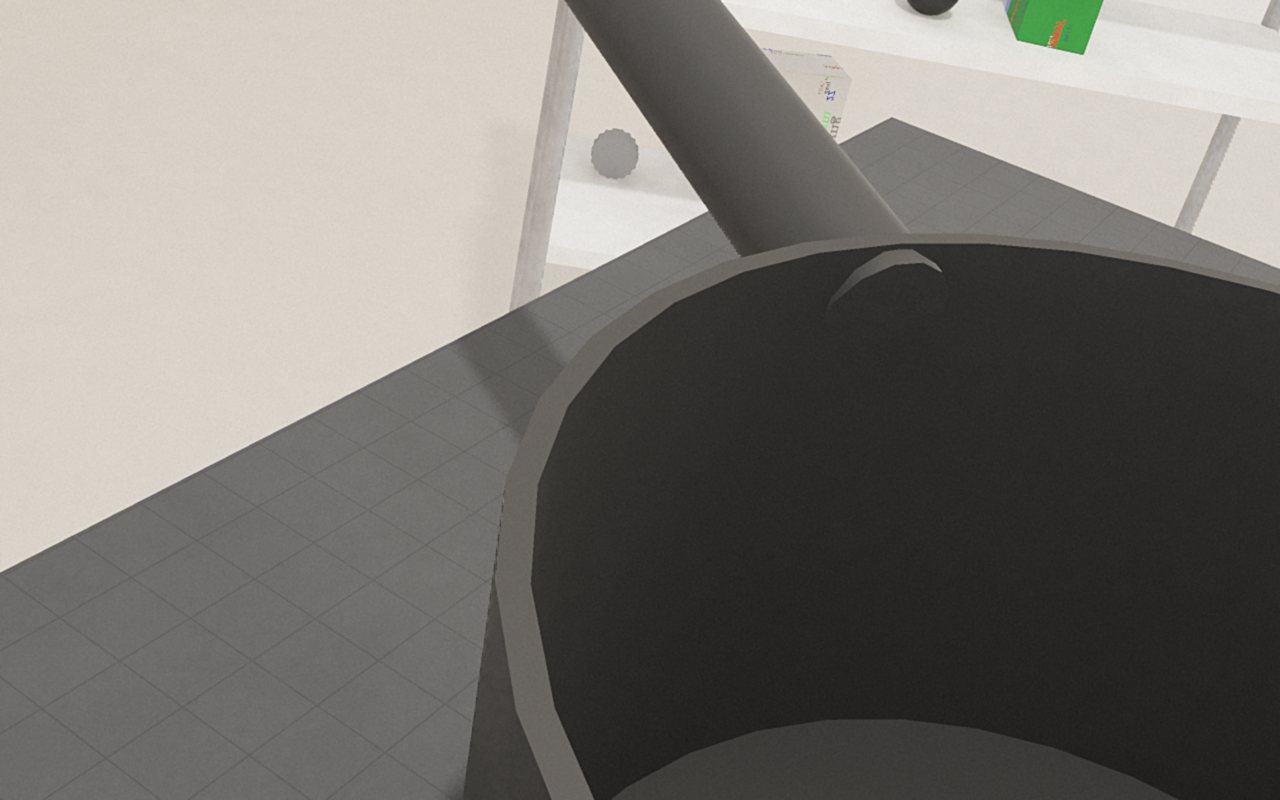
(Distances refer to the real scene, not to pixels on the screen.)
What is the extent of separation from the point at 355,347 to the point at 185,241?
0.381m

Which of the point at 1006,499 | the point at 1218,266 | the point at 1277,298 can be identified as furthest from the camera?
the point at 1218,266

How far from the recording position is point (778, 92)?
218 millimetres

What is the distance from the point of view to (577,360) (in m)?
0.152

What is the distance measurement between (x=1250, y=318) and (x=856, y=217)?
0.200ft

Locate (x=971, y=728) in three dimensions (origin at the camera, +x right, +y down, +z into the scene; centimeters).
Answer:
(5.8, 5.8, 25.0)

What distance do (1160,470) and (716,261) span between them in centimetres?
19.4

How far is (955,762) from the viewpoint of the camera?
0.794ft

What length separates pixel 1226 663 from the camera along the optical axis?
231 millimetres

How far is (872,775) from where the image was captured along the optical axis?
236 mm

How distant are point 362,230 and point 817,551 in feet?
7.224

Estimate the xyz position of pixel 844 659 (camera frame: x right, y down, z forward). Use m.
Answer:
(0.034, 0.043, 0.238)

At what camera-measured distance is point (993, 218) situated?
0.464m

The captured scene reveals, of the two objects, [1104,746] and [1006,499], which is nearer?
[1006,499]

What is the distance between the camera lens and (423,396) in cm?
31.3

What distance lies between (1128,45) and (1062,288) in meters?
1.201

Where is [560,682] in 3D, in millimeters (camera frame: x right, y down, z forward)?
(-10, 36, 183)

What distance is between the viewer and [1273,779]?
23.4 centimetres

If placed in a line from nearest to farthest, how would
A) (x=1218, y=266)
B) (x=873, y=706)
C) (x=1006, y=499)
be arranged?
(x=1006, y=499) < (x=873, y=706) < (x=1218, y=266)

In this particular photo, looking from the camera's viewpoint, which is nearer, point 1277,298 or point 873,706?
point 1277,298

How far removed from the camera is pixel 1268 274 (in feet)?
1.533

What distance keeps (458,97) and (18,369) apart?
4.261 ft
